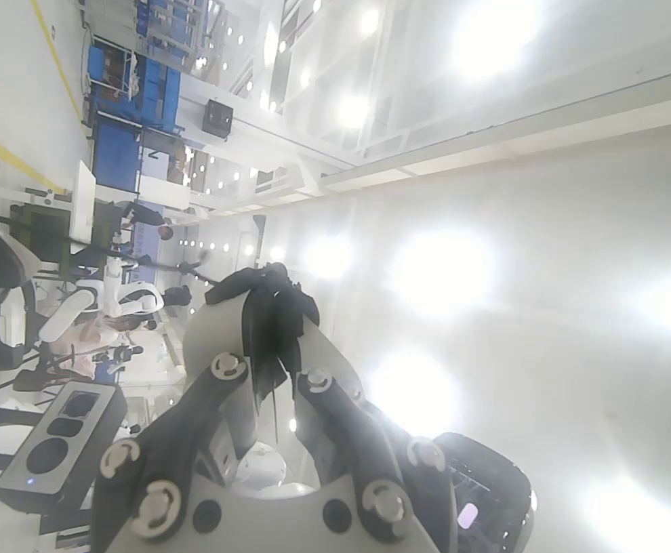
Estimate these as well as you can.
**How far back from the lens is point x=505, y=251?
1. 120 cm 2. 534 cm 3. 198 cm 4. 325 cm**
2

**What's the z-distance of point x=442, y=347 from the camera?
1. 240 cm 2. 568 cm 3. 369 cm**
2

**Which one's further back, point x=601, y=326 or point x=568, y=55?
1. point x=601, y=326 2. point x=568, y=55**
2

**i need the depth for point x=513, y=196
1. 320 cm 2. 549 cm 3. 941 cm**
2

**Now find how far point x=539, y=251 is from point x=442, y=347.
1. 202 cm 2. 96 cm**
1

